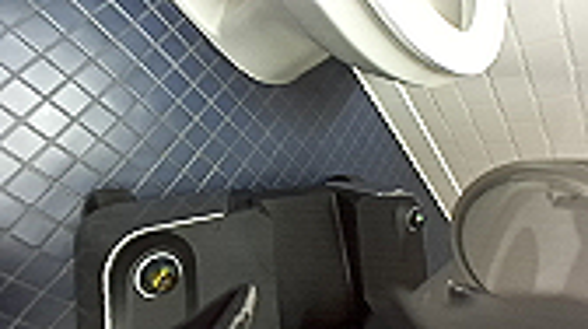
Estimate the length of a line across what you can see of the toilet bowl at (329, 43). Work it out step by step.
Actual size: about 54.8 cm
Opposite edges: (215, 43), (498, 43)
Size in pixels = 498 - 215 = 283 px
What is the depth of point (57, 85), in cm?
56.2
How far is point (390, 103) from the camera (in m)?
1.06
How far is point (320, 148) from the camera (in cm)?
93.2
